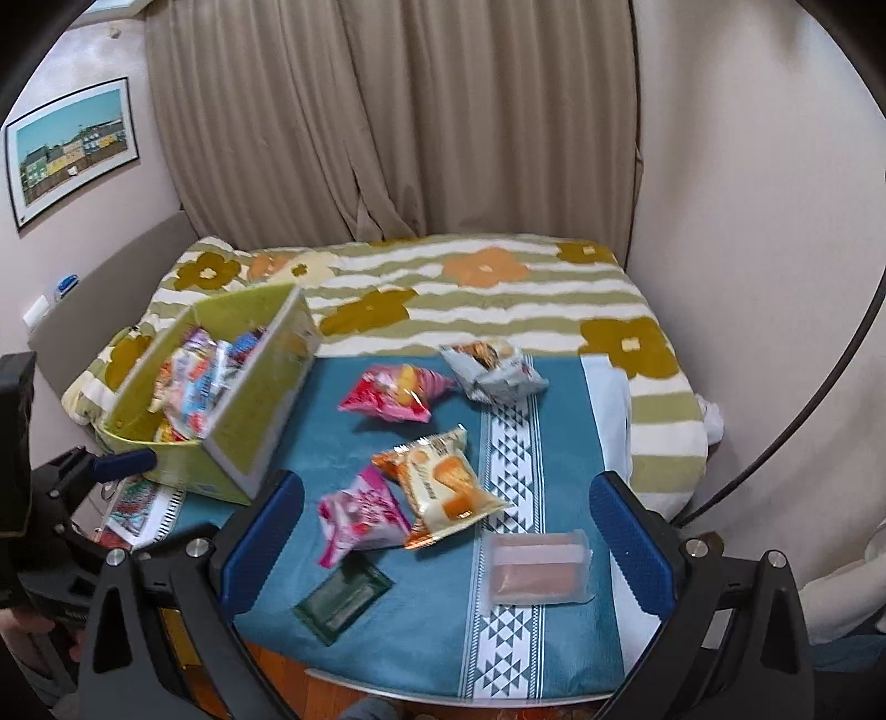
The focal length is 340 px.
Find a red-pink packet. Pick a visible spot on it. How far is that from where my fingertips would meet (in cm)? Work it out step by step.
Where the fingertips would meet: pixel (447, 472), depth ≈ 12.9 cm
Red-pink packet: pixel (396, 394), depth ≈ 36.8 cm
Forward = object depth − fingertip depth = 36.8 − 12.9 = 23.9 cm
Right of the fingertips ≈ -5.3 cm
Down from the fingertips ≈ -1.9 cm
Straight-line distance = √(forward² + right² + down²) = √(23.9² + (-5.3)² + (-1.9)²) = 24.6 cm
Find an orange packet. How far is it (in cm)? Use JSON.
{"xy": [441, 485], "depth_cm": 29.8}
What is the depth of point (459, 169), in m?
1.19
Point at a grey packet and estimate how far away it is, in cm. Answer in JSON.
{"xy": [490, 371], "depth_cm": 38.8}
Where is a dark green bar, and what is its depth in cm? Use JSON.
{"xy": [344, 596], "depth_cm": 26.6}
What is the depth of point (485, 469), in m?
0.36
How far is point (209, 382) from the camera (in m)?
0.30
